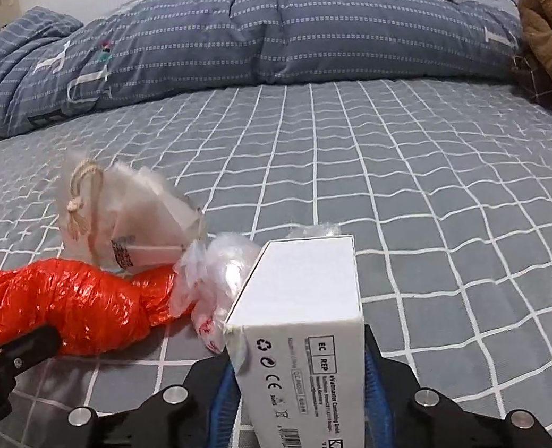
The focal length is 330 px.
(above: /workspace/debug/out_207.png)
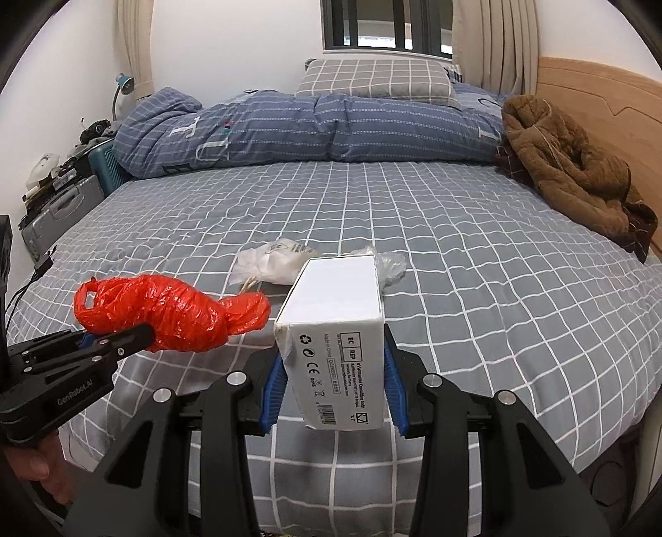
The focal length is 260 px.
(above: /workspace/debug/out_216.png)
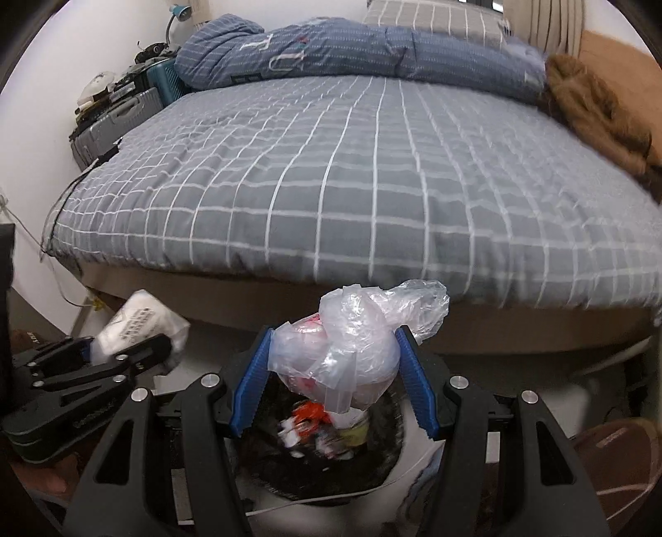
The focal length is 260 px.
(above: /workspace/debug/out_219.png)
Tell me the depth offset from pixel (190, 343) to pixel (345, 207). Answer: -45.9 cm.
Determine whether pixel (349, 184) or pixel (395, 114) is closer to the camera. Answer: Pixel (349, 184).
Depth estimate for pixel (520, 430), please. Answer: 4.7 cm.
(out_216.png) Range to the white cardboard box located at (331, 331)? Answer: 9.0 cm.
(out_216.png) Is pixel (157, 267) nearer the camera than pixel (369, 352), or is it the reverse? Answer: Pixel (369, 352).
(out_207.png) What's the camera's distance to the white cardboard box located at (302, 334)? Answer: 8.8 cm.
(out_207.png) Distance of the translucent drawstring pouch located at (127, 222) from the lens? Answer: 16.6 cm.
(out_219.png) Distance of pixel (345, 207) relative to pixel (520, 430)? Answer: 21.1 cm.
